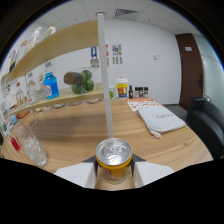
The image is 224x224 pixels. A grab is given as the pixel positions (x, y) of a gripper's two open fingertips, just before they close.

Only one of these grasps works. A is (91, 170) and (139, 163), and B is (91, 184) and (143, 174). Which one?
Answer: A

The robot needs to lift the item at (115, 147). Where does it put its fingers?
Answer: [[92, 161], [136, 157]]

